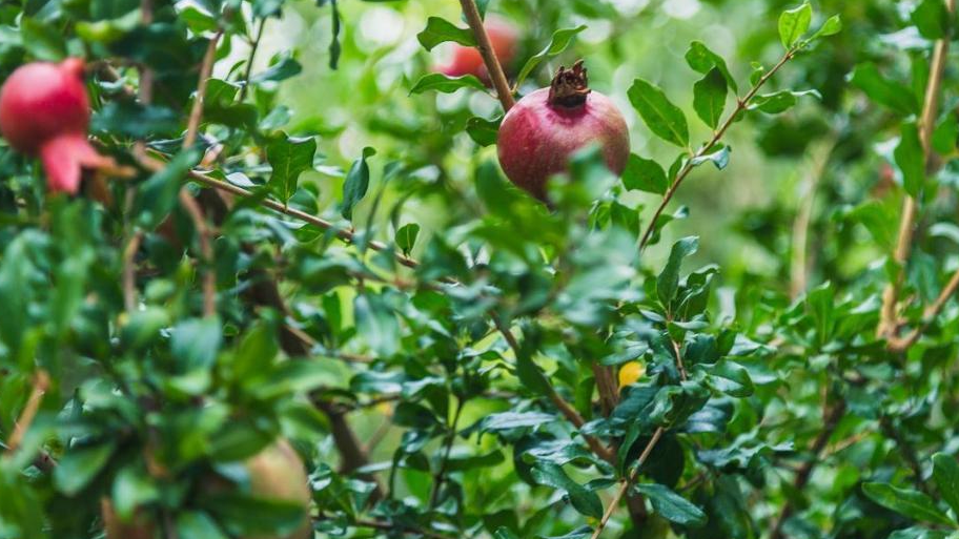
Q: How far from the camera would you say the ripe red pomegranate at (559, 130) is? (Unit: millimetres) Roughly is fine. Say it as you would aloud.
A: one thousand eighty-eight millimetres
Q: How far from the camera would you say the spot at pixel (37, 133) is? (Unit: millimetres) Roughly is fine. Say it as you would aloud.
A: eight hundred seventy-four millimetres
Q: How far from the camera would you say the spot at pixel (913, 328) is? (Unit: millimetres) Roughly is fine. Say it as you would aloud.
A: one thousand four hundred seventy-five millimetres
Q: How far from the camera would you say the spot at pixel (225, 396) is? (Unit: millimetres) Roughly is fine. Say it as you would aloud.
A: eight hundred fifty-two millimetres
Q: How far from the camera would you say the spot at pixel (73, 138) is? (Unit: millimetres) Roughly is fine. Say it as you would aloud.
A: eight hundred eighty millimetres
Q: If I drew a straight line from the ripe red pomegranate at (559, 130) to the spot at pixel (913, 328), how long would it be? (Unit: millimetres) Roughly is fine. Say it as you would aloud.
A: five hundred eighteen millimetres
